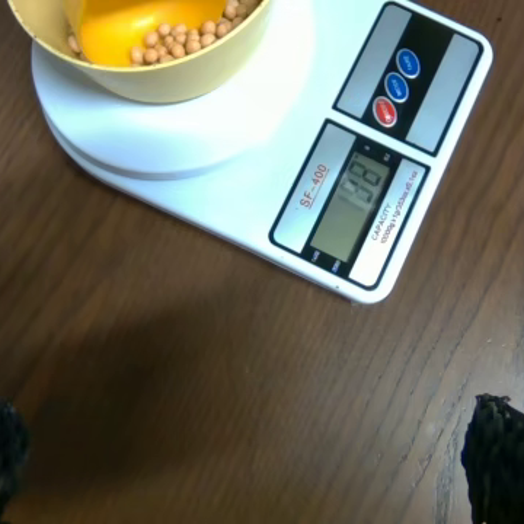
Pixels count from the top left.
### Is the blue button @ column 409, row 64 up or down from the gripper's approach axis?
up

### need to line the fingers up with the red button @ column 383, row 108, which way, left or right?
right

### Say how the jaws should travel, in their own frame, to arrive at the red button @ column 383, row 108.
right: 6.6 cm; up: 3.9 cm; forward: 17.0 cm

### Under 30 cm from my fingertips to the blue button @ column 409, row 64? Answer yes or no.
yes

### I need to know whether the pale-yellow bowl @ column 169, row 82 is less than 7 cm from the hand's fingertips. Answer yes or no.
no

